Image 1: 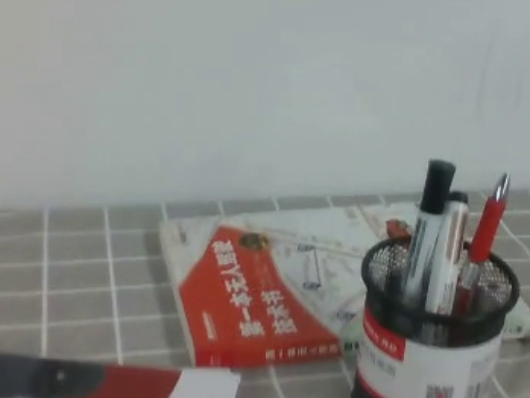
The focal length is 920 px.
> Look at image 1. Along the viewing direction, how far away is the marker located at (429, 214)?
Looks like 21 inches.
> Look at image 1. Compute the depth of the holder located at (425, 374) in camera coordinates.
Around 21 inches.
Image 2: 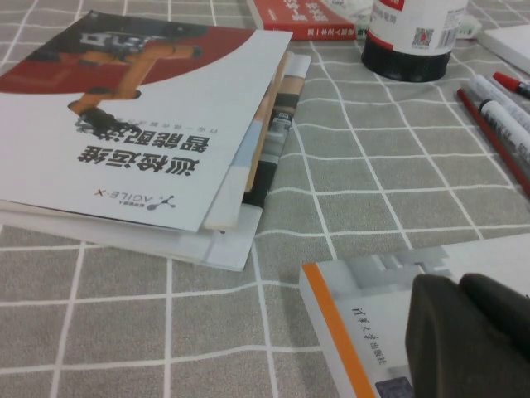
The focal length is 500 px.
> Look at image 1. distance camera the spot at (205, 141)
Maybe 31 inches.
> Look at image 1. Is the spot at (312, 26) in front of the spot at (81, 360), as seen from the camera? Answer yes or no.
no
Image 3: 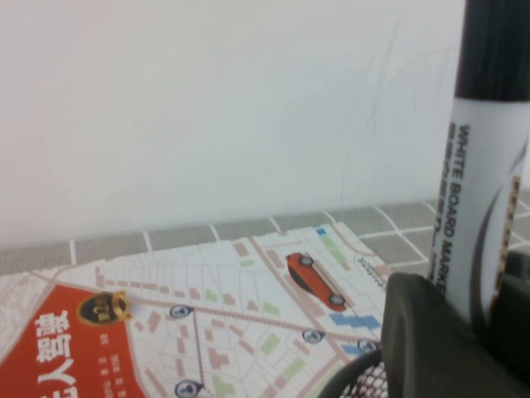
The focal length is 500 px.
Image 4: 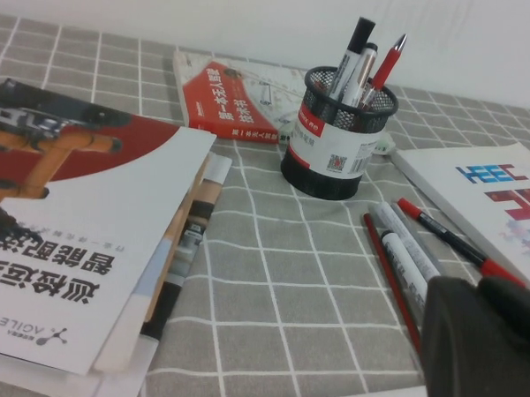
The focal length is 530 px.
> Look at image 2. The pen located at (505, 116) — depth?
I'd say 16 inches.
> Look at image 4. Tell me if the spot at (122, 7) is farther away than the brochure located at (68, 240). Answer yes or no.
yes
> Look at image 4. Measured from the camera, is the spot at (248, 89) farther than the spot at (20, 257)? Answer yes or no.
yes
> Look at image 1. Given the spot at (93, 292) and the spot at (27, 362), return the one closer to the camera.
That's the spot at (27, 362).
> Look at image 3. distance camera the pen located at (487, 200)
I'd say 4 inches.
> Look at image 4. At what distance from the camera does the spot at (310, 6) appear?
Its depth is about 29 inches.
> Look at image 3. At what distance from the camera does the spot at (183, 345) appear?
Approximately 10 inches.
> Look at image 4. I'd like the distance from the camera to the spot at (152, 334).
Roughly 13 inches from the viewpoint.
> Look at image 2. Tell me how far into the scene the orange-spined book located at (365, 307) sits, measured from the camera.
Maybe 10 inches.
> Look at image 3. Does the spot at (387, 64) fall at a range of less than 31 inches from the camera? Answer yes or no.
yes
